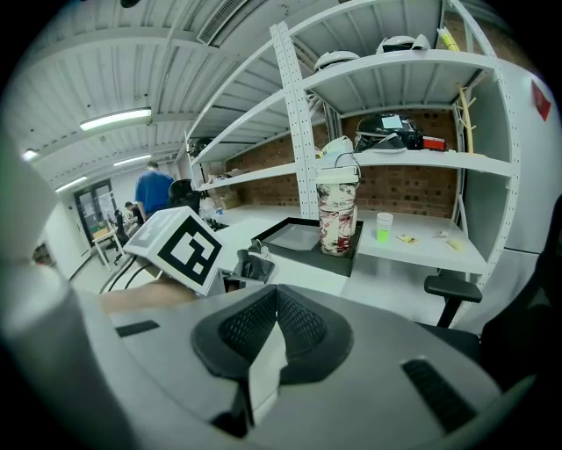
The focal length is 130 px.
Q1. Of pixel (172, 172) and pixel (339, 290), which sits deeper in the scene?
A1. Pixel (172, 172).

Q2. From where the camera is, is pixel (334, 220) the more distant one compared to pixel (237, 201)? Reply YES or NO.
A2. NO.

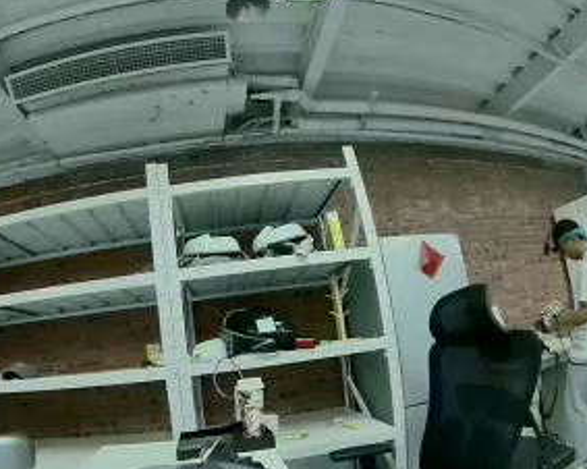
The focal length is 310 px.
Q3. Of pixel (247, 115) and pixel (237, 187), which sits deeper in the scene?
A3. Pixel (247, 115).

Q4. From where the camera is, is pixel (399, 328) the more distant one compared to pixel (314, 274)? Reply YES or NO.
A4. NO.

